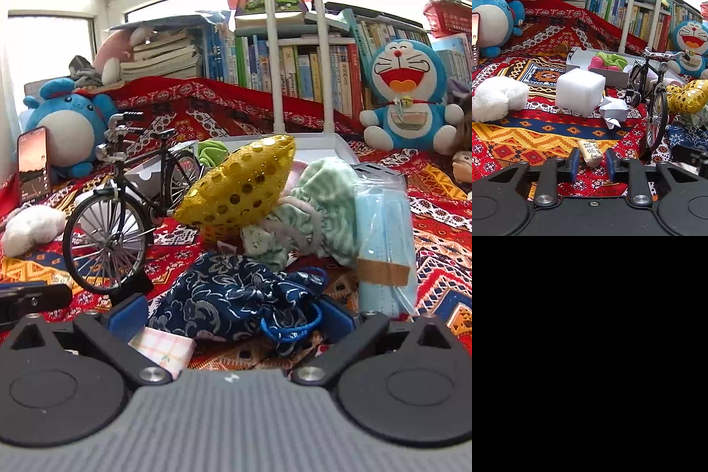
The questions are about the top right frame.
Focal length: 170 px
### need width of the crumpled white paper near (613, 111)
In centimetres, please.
4.1 cm

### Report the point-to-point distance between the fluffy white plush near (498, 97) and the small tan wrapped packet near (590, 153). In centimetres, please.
13.7 cm

